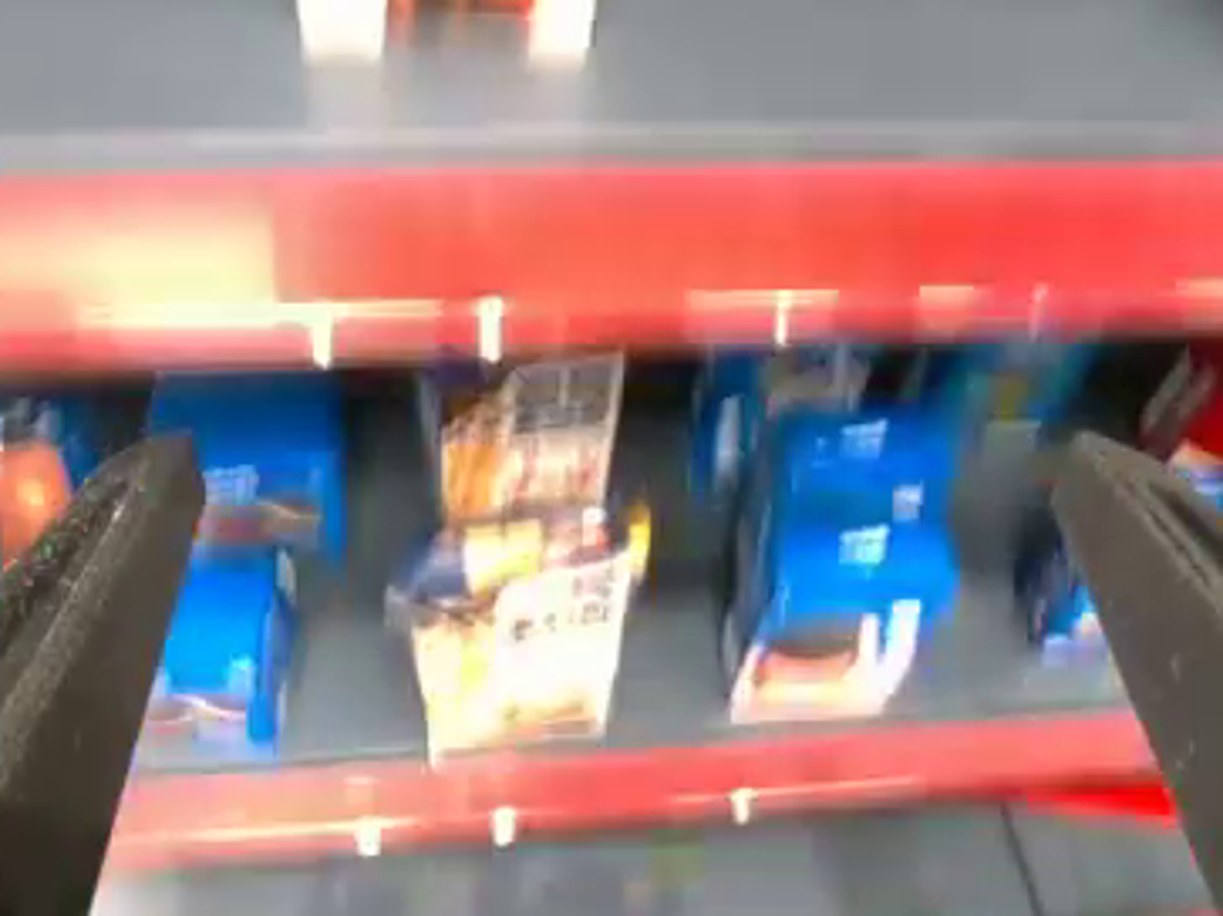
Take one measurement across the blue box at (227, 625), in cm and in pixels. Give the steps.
Actual span ~ 11.6 cm
Endpoints: (210, 751), (237, 551)
Apparent span = sqrt((237 - 210)**2 + (751 - 551)**2) = 202 px
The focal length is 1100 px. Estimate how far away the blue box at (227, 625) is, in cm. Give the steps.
Depth = focal length * actual span / apparent span = 1100 * 11.6 / 202 = 63.2 cm
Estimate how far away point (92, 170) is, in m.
0.274
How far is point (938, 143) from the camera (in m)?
0.305
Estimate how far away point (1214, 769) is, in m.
0.096
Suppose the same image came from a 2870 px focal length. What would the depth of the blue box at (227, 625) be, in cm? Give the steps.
Depth = focal length * actual span / apparent span = 2870 * 11.6 / 202 = 164.8 cm
